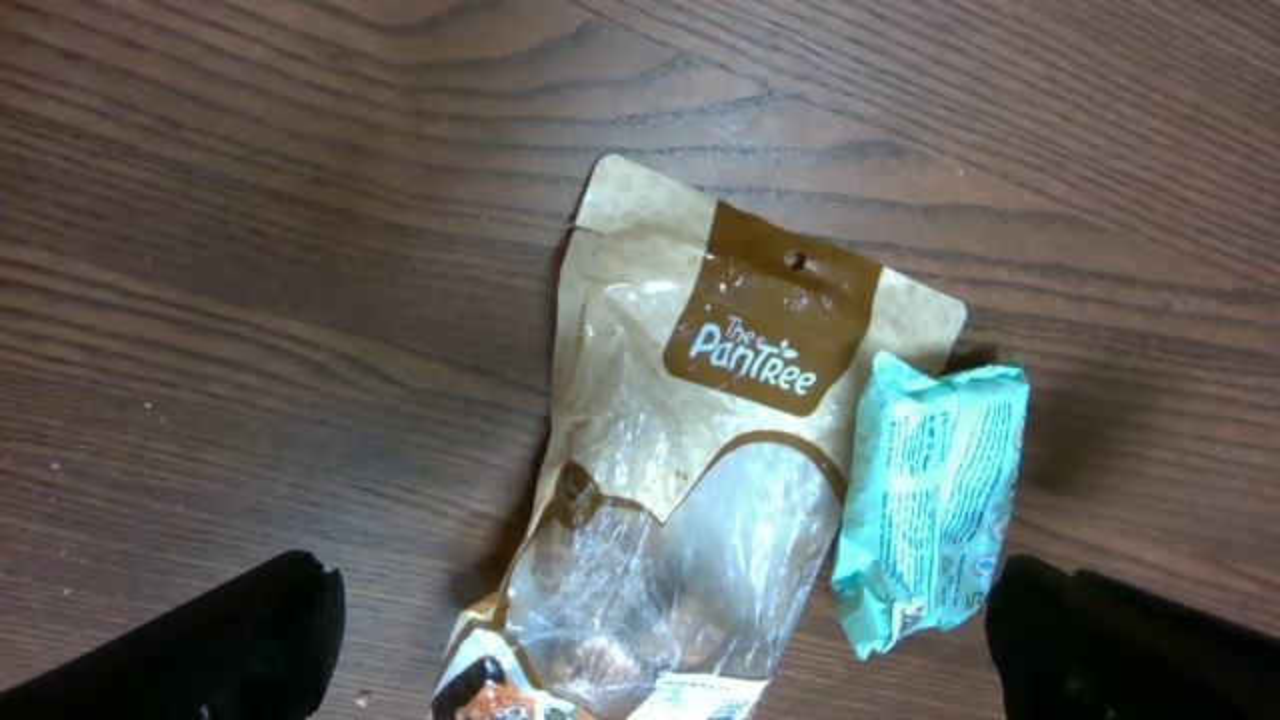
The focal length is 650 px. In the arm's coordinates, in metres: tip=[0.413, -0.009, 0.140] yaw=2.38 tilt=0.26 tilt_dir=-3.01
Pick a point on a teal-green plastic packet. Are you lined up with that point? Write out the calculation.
Teal-green plastic packet: at (941, 427)
Where the gripper would land: (579, 375)
Offset right in the picture ≈ 0.121 m
Offset up in the picture ≈ -0.018 m
Picture right, in the arm's axes = (cos(yaw), sin(yaw)) = (cos(2.38), sin(2.38)) = (-0.724, 0.690)
Picture up, in the arm's axes = (-sin(yaw), cos(yaw)) = (-0.690, -0.724)
Move = offset right × picture right + offset up × picture up = 0.121 × (-0.724, 0.690) + (-0.018) × (-0.690, -0.724) = (-0.075, 0.097) m
Target = tip + move = (0.413, -0.009) + (-0.075, 0.097) = (0.338, 0.088) m
Distance to move = √((-0.075)² + 0.097²) = 0.123 m
Lined up (within 0.02 m)? 0.123 ≥ 0.02, so no
